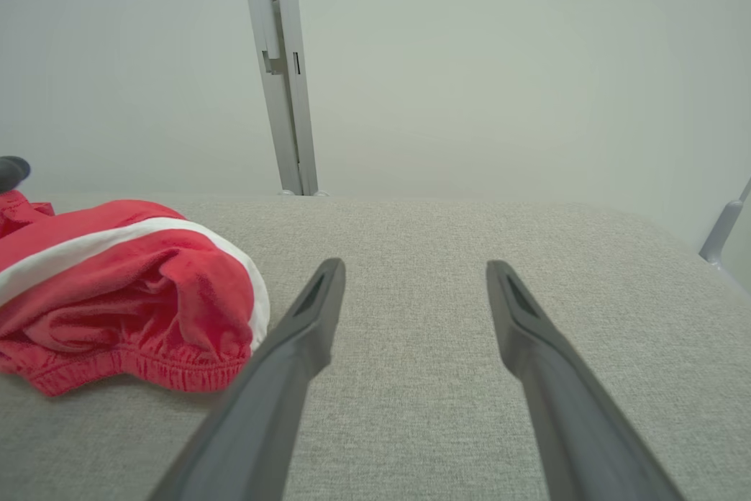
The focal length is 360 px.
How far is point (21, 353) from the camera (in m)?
0.19
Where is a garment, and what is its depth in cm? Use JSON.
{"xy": [103, 291], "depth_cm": 16.7}
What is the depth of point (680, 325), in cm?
26.7
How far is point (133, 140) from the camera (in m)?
0.68
